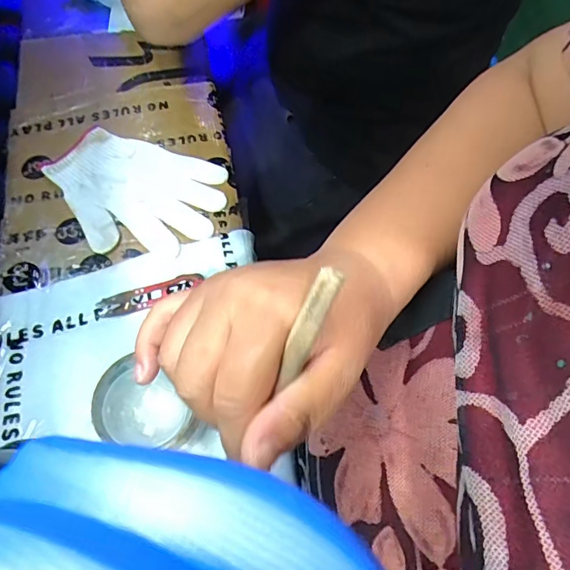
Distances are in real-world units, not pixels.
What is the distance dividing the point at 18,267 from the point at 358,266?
39.1 cm

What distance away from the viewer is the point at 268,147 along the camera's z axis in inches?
28.77

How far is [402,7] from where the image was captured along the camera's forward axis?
0.529 meters

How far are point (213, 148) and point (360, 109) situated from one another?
0.233 m

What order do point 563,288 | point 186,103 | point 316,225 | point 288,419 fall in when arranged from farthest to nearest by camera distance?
point 316,225, point 186,103, point 288,419, point 563,288

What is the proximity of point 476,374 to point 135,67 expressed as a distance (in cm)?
61.1

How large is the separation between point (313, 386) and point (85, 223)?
1.302 ft

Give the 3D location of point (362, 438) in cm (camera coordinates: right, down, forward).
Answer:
(4.5, 8.7, 27.1)

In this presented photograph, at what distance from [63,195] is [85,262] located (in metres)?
0.089

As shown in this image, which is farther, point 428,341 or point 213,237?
point 213,237

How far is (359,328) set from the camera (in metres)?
0.216

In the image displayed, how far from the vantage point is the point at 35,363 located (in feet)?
1.454

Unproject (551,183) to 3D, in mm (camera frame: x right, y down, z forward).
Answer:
(108, -41, 186)

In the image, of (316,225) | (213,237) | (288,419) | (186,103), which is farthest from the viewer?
(316,225)

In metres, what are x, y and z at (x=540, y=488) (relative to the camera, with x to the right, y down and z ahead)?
(0.083, 0.066, 0.152)

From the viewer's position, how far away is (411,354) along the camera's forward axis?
26.5cm

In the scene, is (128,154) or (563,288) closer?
(563,288)

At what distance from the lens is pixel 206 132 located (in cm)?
56.9

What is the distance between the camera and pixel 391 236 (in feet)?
0.829

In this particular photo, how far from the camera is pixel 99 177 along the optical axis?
0.527 metres

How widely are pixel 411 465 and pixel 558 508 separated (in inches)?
3.99

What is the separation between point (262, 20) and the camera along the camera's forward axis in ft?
2.650

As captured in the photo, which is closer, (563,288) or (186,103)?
(563,288)
